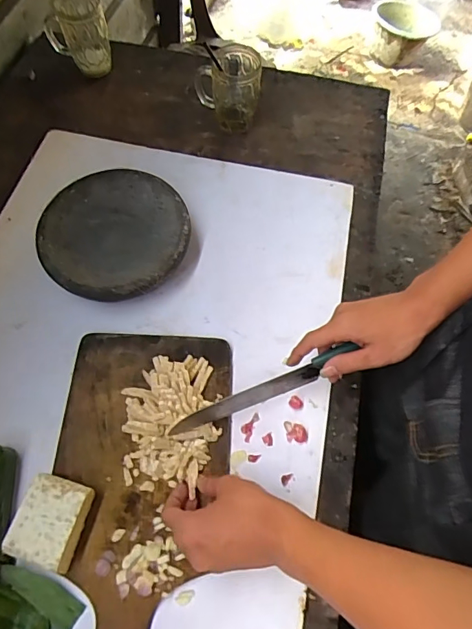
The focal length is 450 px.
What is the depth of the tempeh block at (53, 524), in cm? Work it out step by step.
Edge pixels: (63, 478), (31, 567)
Physical span ≈ 9.7 cm
Span in the image = √((63 − 31)² + (567 − 478)²) = 95 px
Depth = focal length × physical span ÷ span in the image = 450 × 9.7 ÷ 95 = 45.9 cm
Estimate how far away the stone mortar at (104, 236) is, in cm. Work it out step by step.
Edge pixels: (35, 233), (191, 233)
Physical span ≈ 21.9 cm
Span in the image = 191 − 35 = 156 px
Depth = focal length × physical span ÷ span in the image = 450 × 21.9 ÷ 156 = 63.2 cm
